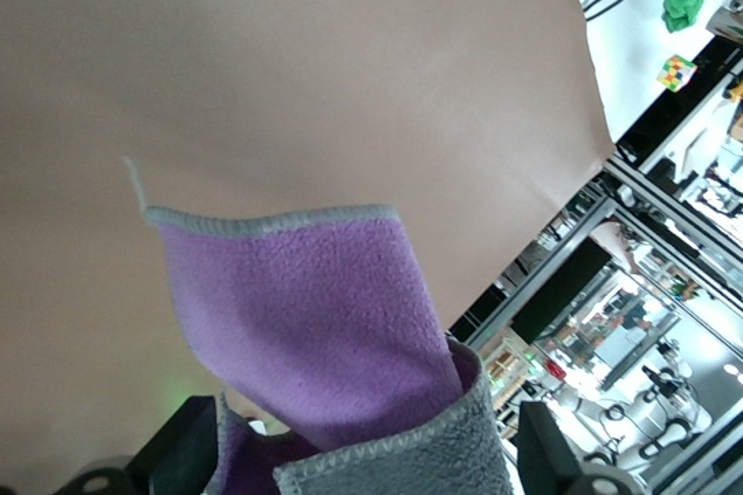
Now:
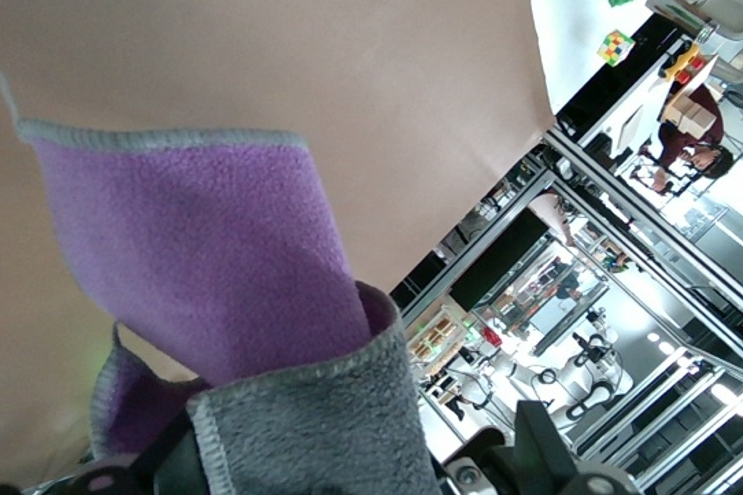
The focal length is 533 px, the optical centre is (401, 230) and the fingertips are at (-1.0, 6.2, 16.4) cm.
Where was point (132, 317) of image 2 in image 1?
[243, 382]
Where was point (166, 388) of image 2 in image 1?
[265, 444]
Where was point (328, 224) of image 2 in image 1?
[422, 290]
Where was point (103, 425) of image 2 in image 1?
[217, 490]
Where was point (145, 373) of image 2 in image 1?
[247, 432]
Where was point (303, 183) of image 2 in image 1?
[398, 253]
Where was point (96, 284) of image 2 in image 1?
[210, 351]
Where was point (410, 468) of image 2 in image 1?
out of view
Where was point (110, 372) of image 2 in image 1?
[221, 438]
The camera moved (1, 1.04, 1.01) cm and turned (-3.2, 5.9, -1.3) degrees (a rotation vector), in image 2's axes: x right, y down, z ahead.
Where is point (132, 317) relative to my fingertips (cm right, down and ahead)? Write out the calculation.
Match in image 1: (243, 382)
Lens distortion: small
Corrected for the turn = (243, 382) rotated by (3.2, -5.9, 1.3) degrees = (181, 351)
Disparity in x = 181 - 132 = 49 px
Pixels from centre = 181 - 401 = -220 px
Depth = (focal length · move right - pixels from centre · move ahead) / disparity = (533 · 1 - (-220) · 1.01) / 49 = (533 - (-222.2)) / 49 = 755.2 / 49 = 15.4 cm
Right of the camera = (x - centre x) · depth / focal length = (132 - 401) · 15.4 / 533 = -7.8 cm
Down from the camera = (y - centre y) · depth / focal length = (317 - 230) · 15.4 / 533 = 2.5 cm
Offset = (right, down, depth) - fingertips = (-7.8, 2.5, 15.4) - (-1.0, 6.2, 16.4) = (-6.8, -3.7, -1.0) cm
If I closed now, would that point be between the fingertips? no
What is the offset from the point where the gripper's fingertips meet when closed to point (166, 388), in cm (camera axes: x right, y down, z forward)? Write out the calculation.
Match in image 1: (265, 444)
Lens distortion: small
Corrected for the turn = (265, 444) rotated by (3.2, -5.9, 1.3) degrees = (204, 413)
Disparity in x = 204 - 166 = 38 px
Pixels from centre = 204 - 401 = -197 px
Depth = (focal length · move right - pixels from centre · move ahead) / disparity = (533 · 1 - (-197) · 1.01) / 38 = (533 - (-198.97)) / 38 = 731.97 / 38 = 19.3 cm
Right of the camera = (x - centre x) · depth / focal length = (166 - 401) · 19.3 / 533 = -8.5 cm
Down from the camera = (y - centre y) · depth / focal length = (388 - 230) · 19.3 / 533 = 5.7 cm
Offset = (right, down, depth) - fingertips = (-8.5, 5.7, 19.3) - (-1.0, 6.2, 16.4) = (-7.5, -0.5, 2.9) cm
If I closed now, would that point be between the fingertips? no
